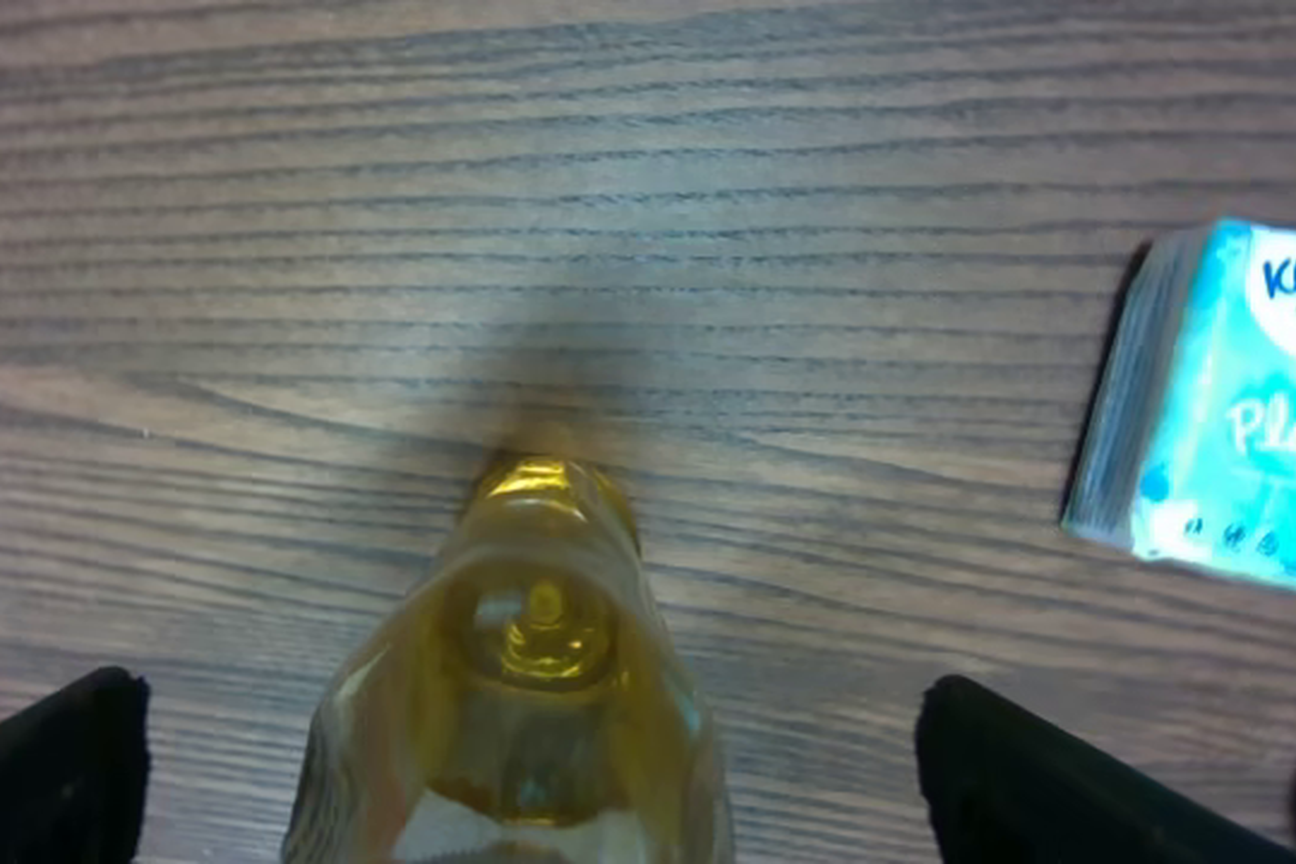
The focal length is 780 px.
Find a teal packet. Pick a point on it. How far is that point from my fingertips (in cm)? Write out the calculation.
Where the fingertips would meet: pixel (550, 713), depth ≈ 9.5 cm
Teal packet: pixel (1201, 469), depth ≈ 16.5 cm
Ahead = object depth − fingertip depth = 16.5 − 9.5 = 7.0 cm
Right of the fingertips ≈ 14.0 cm
Down from the fingertips ≈ -2.6 cm
Distance = √(ahead² + right² + down²) = √(7.0² + 14.0² + (-2.6)²) = 15.9 cm
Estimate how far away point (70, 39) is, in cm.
19.2
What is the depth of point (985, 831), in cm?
8.2
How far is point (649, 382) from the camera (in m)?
0.194
